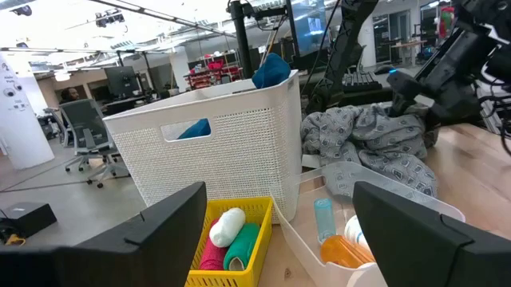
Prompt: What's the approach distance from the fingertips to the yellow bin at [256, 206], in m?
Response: 0.246

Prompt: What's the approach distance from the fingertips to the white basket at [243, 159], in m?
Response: 0.255

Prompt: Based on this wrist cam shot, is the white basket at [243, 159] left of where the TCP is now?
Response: Yes

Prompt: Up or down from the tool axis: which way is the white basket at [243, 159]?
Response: down

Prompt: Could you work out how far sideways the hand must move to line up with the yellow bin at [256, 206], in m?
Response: left by 0.013

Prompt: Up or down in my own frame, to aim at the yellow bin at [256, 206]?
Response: down

